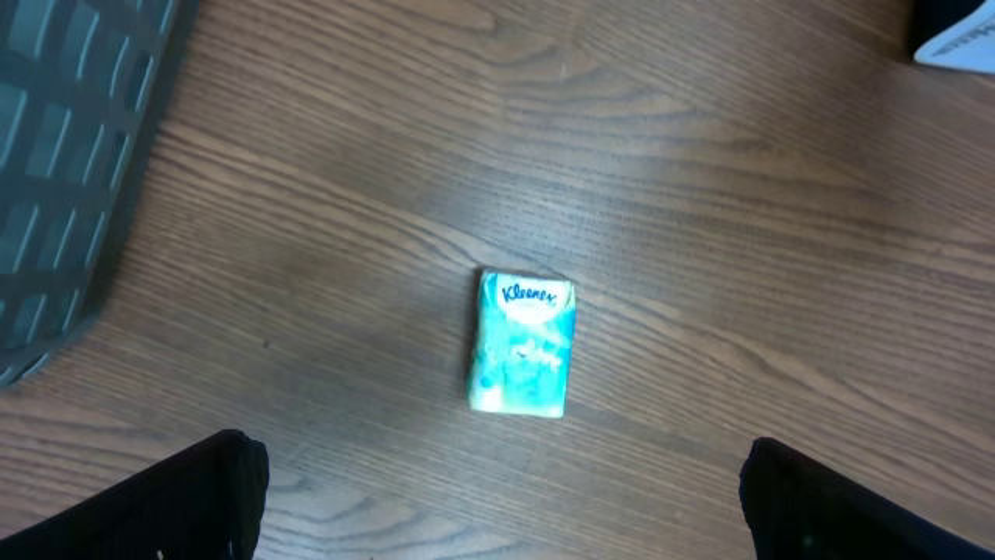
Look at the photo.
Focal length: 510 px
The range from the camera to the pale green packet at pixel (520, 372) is 26.9 cm.
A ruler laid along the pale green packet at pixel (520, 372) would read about 7.4 cm.
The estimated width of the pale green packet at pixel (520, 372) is 5.0 cm.
